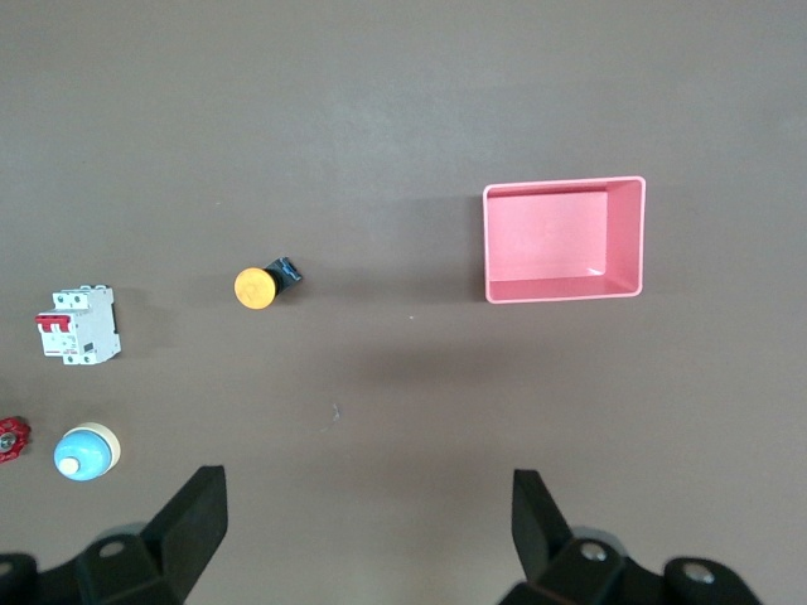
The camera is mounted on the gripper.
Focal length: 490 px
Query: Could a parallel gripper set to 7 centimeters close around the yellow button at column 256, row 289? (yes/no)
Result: yes
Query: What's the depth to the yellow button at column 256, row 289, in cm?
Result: 44.9
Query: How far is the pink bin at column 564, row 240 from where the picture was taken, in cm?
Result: 50.8
